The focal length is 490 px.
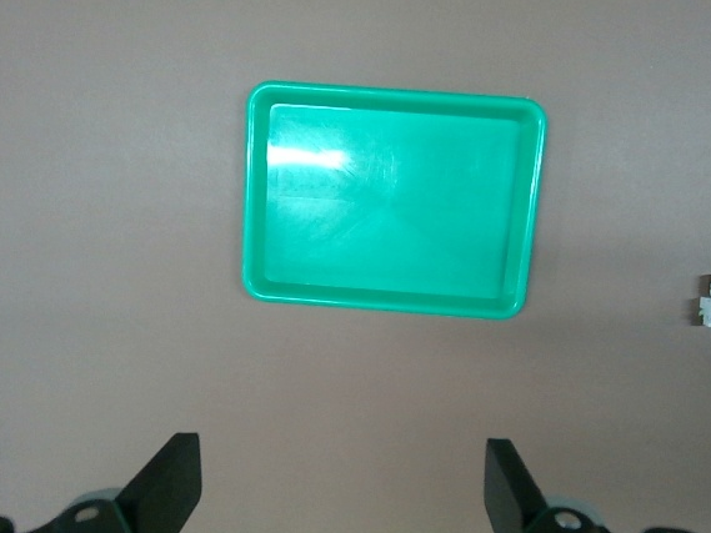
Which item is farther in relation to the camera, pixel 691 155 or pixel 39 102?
pixel 39 102

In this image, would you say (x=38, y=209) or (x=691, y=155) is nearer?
(x=691, y=155)

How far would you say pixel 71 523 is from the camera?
0.334 ft

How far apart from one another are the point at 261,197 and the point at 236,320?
0.518 ft

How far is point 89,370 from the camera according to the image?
2.096ft

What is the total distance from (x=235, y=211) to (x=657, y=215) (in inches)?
20.01

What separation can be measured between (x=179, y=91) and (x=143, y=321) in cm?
28.6

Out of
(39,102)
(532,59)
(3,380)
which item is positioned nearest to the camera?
(532,59)

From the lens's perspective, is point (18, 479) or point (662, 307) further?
point (18, 479)

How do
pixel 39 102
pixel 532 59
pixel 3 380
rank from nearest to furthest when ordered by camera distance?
1. pixel 532 59
2. pixel 39 102
3. pixel 3 380

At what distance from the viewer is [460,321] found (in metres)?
0.599

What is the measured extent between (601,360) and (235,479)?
508 millimetres

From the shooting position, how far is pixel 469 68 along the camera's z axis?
21.83 inches

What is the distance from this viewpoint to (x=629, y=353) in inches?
23.31

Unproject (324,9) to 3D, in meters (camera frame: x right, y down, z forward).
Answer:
(-0.035, -0.290, 0.555)

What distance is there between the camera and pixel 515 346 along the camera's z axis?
600 mm

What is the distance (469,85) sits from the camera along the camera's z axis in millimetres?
557

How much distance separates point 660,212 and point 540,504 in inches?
22.32

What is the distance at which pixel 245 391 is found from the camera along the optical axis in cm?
63.1

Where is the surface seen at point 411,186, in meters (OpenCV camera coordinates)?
(0.067, -0.095, 0.579)

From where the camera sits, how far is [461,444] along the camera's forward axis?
0.624 metres

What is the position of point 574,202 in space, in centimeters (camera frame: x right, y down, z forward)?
(26.1, -7.6, 57.0)

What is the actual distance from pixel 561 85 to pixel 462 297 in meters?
0.271
